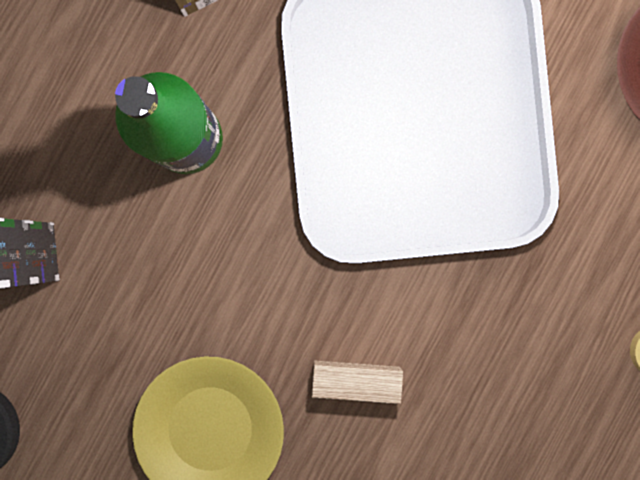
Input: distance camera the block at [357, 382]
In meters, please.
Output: approximately 1.027 meters
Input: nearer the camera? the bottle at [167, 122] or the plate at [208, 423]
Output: the bottle
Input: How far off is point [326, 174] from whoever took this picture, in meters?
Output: approximately 1.068 meters
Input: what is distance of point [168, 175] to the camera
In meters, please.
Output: approximately 1.071 meters
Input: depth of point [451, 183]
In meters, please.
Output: approximately 1.068 meters
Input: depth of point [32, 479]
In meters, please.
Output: approximately 1.069 meters
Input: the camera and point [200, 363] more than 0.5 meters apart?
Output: yes
